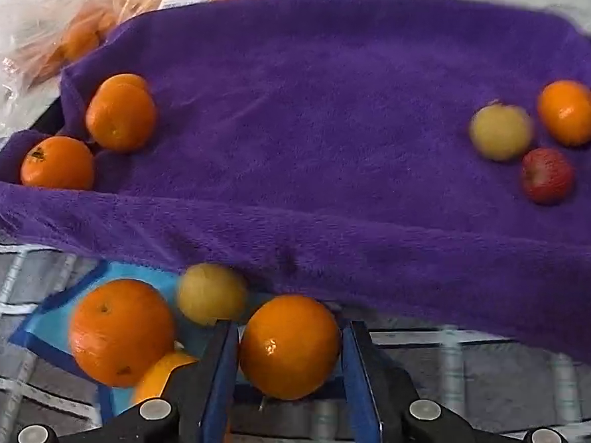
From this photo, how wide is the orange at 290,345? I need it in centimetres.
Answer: 2.9 cm wide.
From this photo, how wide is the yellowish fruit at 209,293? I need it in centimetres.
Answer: 2.5 cm wide.
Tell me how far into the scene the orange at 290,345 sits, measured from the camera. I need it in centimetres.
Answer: 10.0 cm.
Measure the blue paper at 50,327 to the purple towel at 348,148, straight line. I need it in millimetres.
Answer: I'd say 162 mm.
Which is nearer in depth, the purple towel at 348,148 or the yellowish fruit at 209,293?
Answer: That's the yellowish fruit.
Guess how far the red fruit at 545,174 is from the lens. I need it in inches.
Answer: The depth is 5.6 in.
